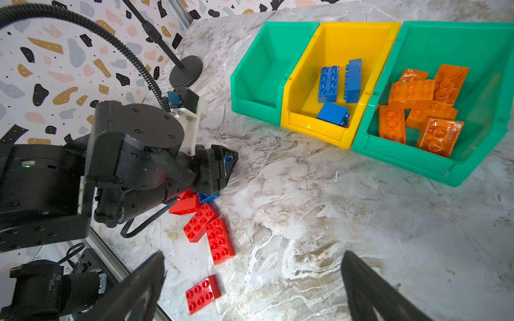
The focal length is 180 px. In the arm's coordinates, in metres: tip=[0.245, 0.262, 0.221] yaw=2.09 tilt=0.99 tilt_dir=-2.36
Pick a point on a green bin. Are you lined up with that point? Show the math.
Green bin: at (439, 38)
Spot straight below the gripper: (305, 259)
Offset right in the image ≈ 0.220 m
Offset up in the image ≈ 0.251 m
Image right, in the arm's axes = (cos(yaw), sin(yaw)) = (cos(2.09), sin(2.09)) = (-0.496, 0.868)
Image up, in the arm's axes = (-sin(yaw), cos(yaw)) = (-0.868, -0.496)
Move = offset right · image right + offset up · image up = 0.220 · (-0.496, 0.868) + 0.251 · (-0.868, -0.496) = (-0.327, 0.066) m
Goal = tip + move = (0.245, 0.262) + (-0.327, 0.066) = (-0.082, 0.328) m
Length of the move = √((-0.327)² + 0.066²) = 0.334 m
Lined up (within 0.02 m)? 0.334 ≥ 0.02, so no
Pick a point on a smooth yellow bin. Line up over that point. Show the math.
Smooth yellow bin: at (341, 41)
Spot straight below the gripper: (305, 259)
Offset right in the image ≈ 0.110 m
Offset up in the image ≈ 0.318 m
Image right, in the arm's axes = (cos(yaw), sin(yaw)) = (cos(2.09), sin(2.09)) = (-0.496, 0.868)
Image up, in the arm's axes = (-sin(yaw), cos(yaw)) = (-0.868, -0.496)
Move = offset right · image right + offset up · image up = 0.110 · (-0.496, 0.868) + 0.318 · (-0.868, -0.496) = (-0.331, -0.062) m
Goal = tip + move = (0.245, 0.262) + (-0.331, -0.062) = (-0.086, 0.200) m
Length of the move = √((-0.331)² + (-0.062)²) = 0.337 m
Lined up before moving (within 0.02 m)? 0.337 ≥ 0.02, so no
